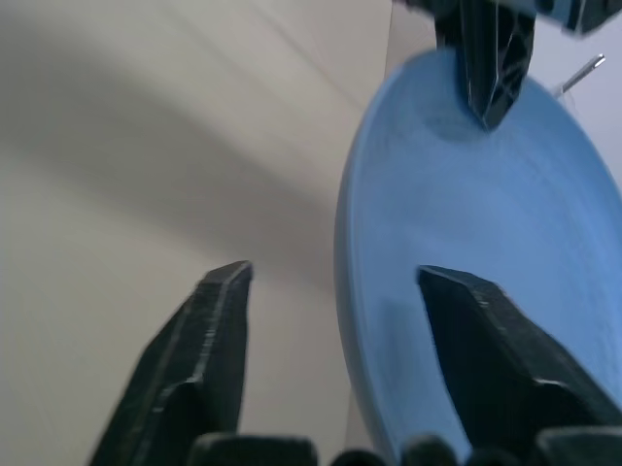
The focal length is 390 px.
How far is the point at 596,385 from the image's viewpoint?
0.060 meters

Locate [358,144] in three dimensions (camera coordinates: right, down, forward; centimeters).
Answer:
(1.5, -2.5, 10.9)

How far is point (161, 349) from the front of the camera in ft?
0.211

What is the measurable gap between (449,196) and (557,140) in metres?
0.074

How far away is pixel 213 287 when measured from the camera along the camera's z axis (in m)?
0.078

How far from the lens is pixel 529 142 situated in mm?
179

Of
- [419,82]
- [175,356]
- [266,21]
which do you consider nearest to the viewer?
[175,356]

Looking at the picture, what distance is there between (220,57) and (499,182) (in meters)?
0.194

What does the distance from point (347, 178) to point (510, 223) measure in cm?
11.6

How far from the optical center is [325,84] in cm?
35.0

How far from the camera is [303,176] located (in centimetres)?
28.8

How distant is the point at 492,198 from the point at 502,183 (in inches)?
0.44

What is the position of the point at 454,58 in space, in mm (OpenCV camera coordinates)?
(59, -69, 151)

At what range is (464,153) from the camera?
6.30 inches

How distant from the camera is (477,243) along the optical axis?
6.43 inches

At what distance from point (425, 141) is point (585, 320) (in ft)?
0.405

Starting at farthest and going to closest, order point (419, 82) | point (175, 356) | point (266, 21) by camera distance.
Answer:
point (266, 21) > point (419, 82) > point (175, 356)

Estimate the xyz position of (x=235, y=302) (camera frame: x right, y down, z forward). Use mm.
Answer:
(-14, 14, 78)

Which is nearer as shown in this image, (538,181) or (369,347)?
(369,347)

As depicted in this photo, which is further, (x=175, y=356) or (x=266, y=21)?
(x=266, y=21)

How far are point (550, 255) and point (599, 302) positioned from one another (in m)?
0.032

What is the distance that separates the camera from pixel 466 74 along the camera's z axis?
0.154 meters

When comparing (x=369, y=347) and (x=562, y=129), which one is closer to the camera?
(x=369, y=347)
